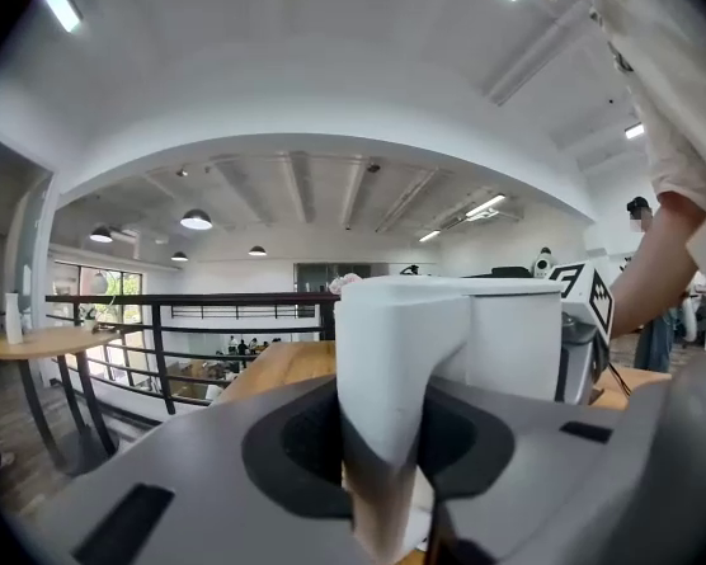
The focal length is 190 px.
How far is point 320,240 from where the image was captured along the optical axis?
6593 mm

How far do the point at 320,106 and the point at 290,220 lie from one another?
5537 millimetres

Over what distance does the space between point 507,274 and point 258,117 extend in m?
2.312

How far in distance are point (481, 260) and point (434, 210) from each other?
212.6 centimetres

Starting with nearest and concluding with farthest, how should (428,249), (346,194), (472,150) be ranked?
(472,150), (346,194), (428,249)

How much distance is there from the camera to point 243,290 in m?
6.285

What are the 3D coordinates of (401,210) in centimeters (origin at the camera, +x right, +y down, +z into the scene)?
(139.1, -210.0, 521.2)

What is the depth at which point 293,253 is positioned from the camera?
6485 mm

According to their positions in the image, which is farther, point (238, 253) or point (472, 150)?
point (238, 253)

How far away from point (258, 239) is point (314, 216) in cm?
211.9

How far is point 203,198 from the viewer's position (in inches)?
166.06

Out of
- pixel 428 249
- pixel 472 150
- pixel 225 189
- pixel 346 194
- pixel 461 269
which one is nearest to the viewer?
pixel 472 150

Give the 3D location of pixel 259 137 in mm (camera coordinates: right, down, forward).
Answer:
(-730, -1100, 1195)

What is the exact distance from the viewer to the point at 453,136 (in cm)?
142.2

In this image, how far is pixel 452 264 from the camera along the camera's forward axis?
6192 mm

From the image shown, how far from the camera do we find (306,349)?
2.540 ft

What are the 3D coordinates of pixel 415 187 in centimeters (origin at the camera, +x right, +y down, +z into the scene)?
(147.6, -229.1, 415.1)

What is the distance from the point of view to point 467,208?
14.847 ft

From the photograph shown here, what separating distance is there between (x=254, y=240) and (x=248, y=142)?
18.790 ft

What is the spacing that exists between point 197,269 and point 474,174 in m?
8.252

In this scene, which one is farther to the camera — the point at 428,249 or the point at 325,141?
the point at 428,249

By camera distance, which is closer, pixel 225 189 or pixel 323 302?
pixel 323 302

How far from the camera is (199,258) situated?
602.3cm
